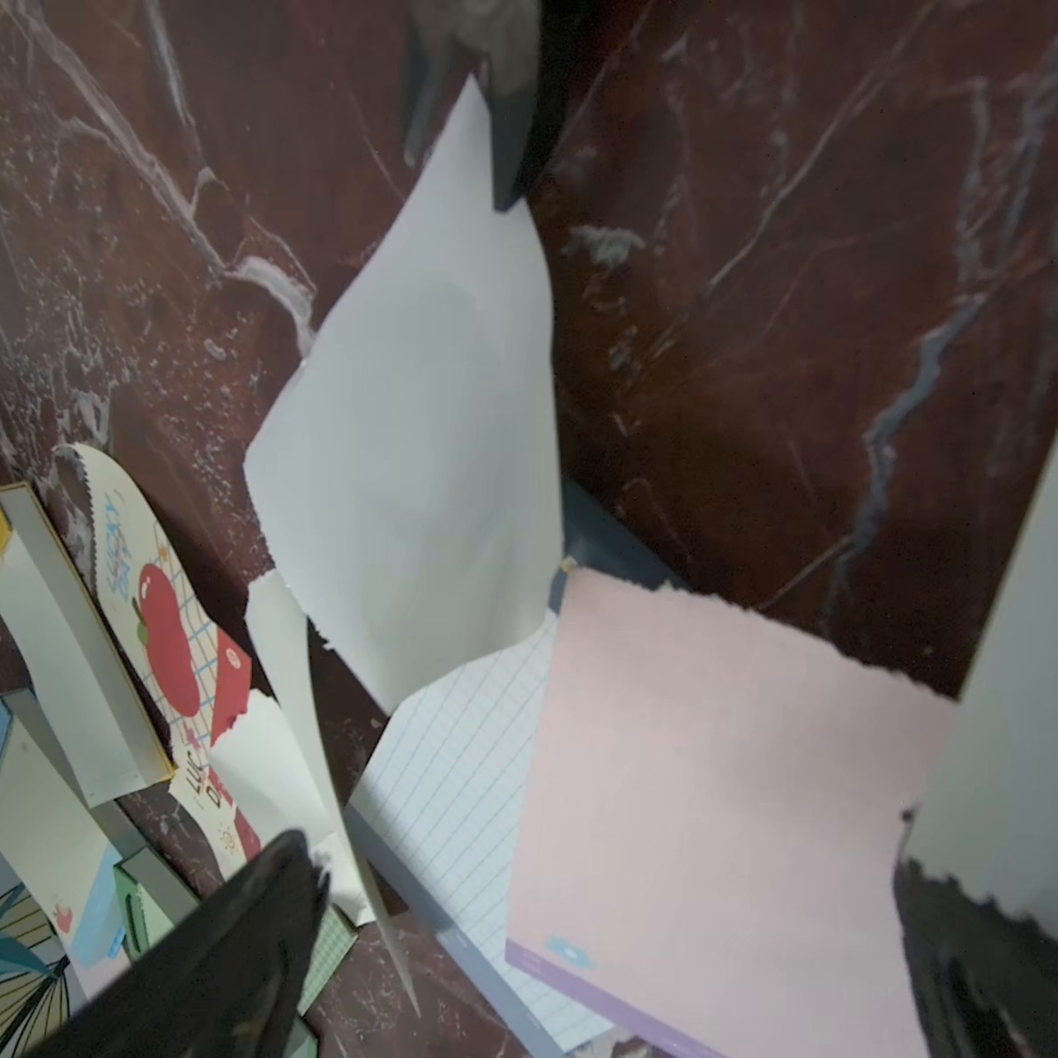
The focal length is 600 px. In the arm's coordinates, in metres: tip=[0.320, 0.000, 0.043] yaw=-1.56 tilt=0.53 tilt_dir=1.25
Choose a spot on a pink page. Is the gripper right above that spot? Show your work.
Pink page: at (714, 778)
Where the gripper would land: (672, 757)
Offset right in the image ≈ 0.009 m
Offset up in the image ≈ -0.001 m
Image right, in the arm's axes = (cos(yaw), sin(yaw)) = (cos(-1.56), sin(-1.56)) = (0.011, -1.000)
Image up, in the arm's axes = (-sin(yaw), cos(yaw)) = (1.000, 0.011)
Move = offset right × image right + offset up × image up = 0.009 × (0.011, -1.000) + (-0.001) × (1.000, 0.011) = (-0.001, -0.009) m
New position = tip + move = (0.320, 0.000) + (-0.001, -0.009) = (0.319, -0.009) m
Distance to move = √((-0.001)² + (-0.009)²) = 0.009 m
Lined up (within 0.02 m)? 0.009 < 0.02, so yes
